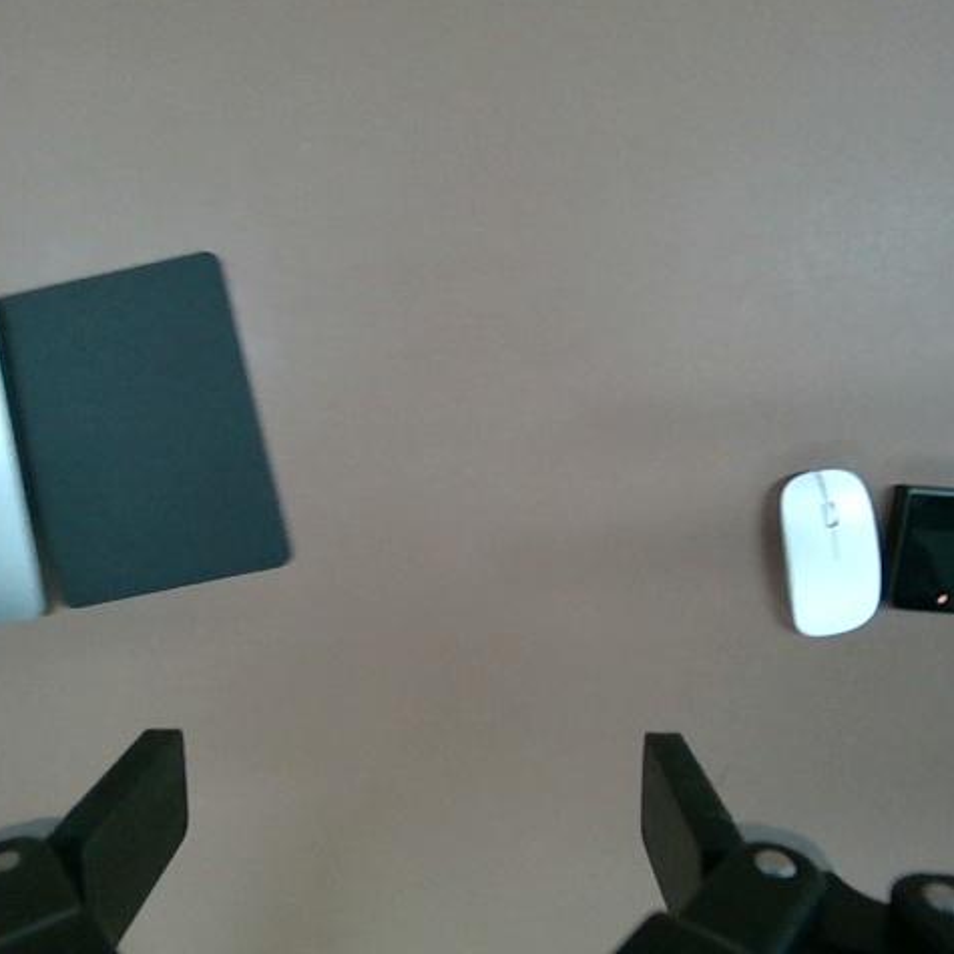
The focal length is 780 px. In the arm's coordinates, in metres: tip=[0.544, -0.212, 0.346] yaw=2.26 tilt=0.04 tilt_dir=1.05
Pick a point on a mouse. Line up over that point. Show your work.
Mouse: at (828, 513)
Where the gripper would land: (439, 508)
Error right in the image: about 0.250 m
Error up in the image: about -0.006 m
Image right, in the arm's axes = (cos(yaw), sin(yaw)) = (cos(2.26), sin(2.26)) = (-0.636, 0.772)
Image up, in the arm's axes = (-sin(yaw), cos(yaw)) = (-0.772, -0.636)
Move = error right * image right + error up * image up = 0.250 * (-0.636, 0.772) + (-0.006) * (-0.772, -0.636) = (-0.154, 0.197) m
Goal = tip + move = (0.544, -0.212) + (-0.154, 0.197) = (0.390, -0.015) m
Distance to move = sqrt((-0.154)^2 + 0.197^2) = 0.250 m
Lined up to begin with (within 0.02 m)? 0.250 >= 0.02, so no
